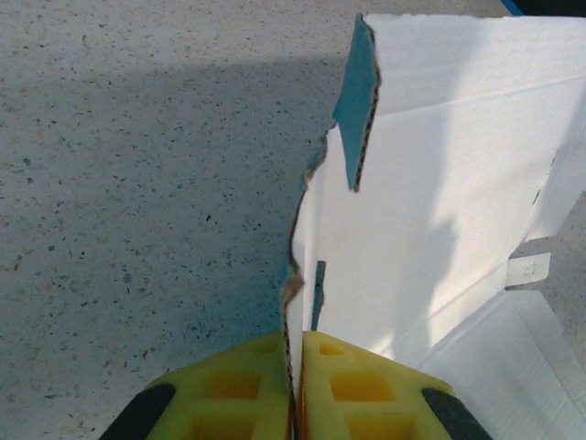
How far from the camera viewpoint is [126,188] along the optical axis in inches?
8.05

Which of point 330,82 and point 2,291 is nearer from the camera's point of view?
point 2,291

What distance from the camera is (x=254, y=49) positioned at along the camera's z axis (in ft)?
0.973

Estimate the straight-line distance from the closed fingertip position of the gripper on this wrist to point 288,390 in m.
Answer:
0.031

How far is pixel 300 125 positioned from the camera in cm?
27.9

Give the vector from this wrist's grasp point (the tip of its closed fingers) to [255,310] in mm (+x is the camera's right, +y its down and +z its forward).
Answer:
(-23, 17, 108)

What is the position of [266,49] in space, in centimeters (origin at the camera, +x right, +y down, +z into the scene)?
(-2.2, -14.5, 30.3)

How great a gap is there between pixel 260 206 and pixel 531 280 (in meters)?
0.230

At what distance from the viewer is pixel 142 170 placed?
213 millimetres

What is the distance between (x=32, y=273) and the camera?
169 mm

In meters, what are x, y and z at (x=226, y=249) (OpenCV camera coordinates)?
(-0.039, 0.018, 0.211)

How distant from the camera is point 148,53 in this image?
25.3cm

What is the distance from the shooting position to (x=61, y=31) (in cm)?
23.4

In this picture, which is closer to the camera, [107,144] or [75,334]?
[75,334]

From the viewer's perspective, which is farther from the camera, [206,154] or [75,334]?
[206,154]

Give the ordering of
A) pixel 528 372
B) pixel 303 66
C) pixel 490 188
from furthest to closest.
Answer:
1. pixel 303 66
2. pixel 528 372
3. pixel 490 188

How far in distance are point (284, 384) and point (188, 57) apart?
0.264 m

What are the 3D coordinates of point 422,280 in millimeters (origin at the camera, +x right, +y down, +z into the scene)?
(73, 34, 201)

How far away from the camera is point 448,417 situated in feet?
0.178

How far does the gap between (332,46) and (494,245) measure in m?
0.231

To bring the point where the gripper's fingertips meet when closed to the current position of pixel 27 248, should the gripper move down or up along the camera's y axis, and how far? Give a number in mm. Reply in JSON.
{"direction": "up", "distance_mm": 20}

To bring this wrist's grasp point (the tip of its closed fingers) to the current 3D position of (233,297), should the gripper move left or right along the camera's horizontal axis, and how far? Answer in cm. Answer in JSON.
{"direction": "left", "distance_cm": 3.5}

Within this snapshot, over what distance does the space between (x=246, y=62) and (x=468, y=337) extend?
264mm

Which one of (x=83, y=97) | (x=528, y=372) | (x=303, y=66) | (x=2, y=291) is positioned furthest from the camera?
(x=303, y=66)

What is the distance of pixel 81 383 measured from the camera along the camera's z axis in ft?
0.517

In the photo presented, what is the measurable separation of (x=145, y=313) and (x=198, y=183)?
0.273 ft

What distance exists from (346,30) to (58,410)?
38.0cm
